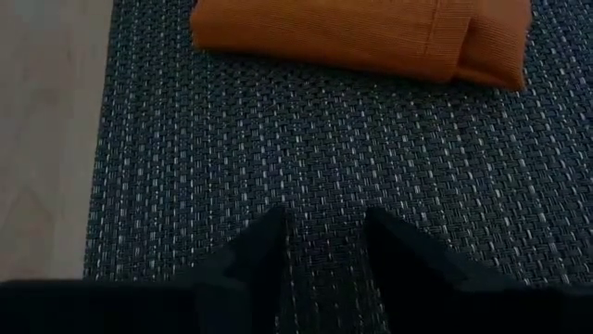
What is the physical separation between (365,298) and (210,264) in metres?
0.06

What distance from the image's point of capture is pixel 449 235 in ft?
0.36

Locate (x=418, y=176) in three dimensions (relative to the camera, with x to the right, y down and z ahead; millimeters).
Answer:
(47, 3, 117)

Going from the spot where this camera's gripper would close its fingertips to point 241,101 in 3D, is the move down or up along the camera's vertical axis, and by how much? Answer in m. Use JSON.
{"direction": "up", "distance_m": 0.048}

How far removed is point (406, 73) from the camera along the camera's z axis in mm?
123

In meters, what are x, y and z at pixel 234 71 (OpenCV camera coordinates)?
(-0.028, -0.044, 0.136)

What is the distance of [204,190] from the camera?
0.387ft

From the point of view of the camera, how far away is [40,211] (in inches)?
4.63

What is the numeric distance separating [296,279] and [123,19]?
0.15m

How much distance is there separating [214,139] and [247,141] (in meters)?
0.01

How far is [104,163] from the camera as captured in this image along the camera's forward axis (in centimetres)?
12.4

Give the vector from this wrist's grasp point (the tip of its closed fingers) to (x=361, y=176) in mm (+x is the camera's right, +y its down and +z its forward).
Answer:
(15, -15, 8)

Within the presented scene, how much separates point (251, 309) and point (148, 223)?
77 millimetres

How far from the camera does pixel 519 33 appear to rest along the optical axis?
118 mm

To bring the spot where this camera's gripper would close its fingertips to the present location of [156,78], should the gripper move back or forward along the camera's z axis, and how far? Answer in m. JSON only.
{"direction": "forward", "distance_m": 0.028}

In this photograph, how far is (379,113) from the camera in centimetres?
12.6

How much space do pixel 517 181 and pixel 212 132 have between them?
123 mm

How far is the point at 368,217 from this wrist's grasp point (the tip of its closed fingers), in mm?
15

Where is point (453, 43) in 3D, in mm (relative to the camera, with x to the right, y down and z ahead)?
(59, -48, 113)

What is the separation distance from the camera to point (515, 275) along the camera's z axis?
10.4 centimetres

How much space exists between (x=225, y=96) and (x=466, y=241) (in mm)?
112

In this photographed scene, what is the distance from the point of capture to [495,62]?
11.7 centimetres
